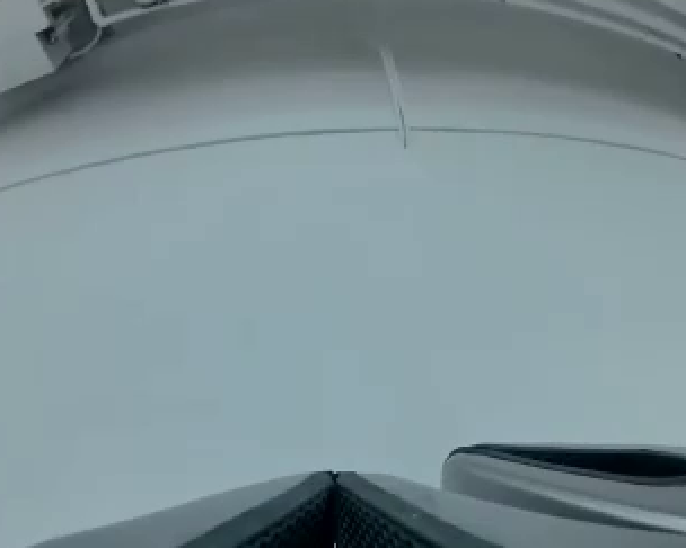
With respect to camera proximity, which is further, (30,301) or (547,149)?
(547,149)

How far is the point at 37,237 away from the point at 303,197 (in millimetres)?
1109

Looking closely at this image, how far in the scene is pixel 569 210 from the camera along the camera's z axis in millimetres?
1142

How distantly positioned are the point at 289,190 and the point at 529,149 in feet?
3.166

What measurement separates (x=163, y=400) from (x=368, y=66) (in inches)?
62.66

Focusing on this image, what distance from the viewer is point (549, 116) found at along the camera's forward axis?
4.511 feet

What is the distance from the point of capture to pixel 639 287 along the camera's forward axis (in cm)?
100.8

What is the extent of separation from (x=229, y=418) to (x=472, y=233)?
3.059 ft

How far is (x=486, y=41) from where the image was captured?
162.3 cm

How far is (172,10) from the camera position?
1.841 meters

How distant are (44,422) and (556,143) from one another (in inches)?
85.46

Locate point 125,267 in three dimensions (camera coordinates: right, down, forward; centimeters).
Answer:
(-73.6, -3.5, 103.6)

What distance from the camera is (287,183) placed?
117.3 cm

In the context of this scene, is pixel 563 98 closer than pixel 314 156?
No

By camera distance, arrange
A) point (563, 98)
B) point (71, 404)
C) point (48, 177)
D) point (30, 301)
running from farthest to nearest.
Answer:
point (563, 98)
point (48, 177)
point (30, 301)
point (71, 404)

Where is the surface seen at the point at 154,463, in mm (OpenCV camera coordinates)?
(-513, 508, 763)

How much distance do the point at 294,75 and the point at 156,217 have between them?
2.926 feet

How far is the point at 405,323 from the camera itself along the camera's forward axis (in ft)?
3.119

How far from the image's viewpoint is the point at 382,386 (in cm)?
87.1

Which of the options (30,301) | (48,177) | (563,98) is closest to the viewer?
(30,301)

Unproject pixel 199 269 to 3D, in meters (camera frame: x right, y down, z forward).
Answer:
(-0.452, -0.019, 1.028)

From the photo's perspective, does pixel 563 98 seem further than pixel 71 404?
Yes

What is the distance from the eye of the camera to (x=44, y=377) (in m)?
0.859
